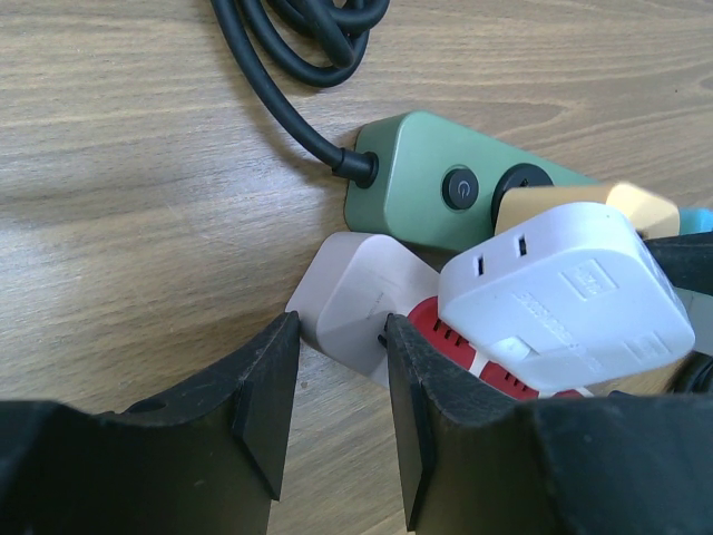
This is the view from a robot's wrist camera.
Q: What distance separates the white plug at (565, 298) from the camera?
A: 114 mm
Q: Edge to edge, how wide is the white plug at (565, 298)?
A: 53 mm
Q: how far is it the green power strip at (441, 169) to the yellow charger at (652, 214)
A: 68 mm
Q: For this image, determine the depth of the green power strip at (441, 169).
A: 155 mm
